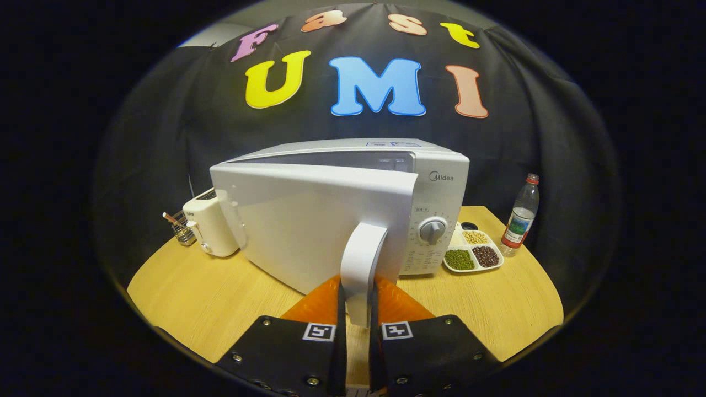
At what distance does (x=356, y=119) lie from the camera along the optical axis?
0.574m

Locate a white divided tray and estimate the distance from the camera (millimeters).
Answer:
[473,255], 304 millimeters

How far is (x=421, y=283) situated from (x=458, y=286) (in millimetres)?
71

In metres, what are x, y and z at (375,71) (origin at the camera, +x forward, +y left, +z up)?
(0.475, -0.065, 0.554)

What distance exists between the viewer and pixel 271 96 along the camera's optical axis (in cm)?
53.2

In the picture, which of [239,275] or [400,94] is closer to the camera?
[239,275]

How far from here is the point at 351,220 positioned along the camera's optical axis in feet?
0.397

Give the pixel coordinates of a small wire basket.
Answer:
(181, 230)

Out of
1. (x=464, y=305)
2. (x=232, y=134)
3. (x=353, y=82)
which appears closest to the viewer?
(x=464, y=305)

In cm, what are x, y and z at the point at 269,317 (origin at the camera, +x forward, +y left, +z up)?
(6.7, 4.5, -6.6)

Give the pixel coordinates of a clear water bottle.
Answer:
[520,218]

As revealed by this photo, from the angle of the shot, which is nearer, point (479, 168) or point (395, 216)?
point (395, 216)

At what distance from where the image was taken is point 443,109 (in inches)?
20.03

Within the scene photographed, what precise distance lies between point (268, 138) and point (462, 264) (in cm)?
78.2

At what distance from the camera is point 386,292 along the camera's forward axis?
10.6cm

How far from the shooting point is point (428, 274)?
298 mm

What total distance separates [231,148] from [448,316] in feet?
2.962

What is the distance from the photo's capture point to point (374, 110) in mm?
551

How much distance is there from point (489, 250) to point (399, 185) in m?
0.360

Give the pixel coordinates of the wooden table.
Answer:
(220, 309)

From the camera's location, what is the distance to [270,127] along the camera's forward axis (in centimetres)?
59.2

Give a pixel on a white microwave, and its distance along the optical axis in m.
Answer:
(436,182), 0.191 m

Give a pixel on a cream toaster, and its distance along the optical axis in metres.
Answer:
[209, 229], 0.305 metres
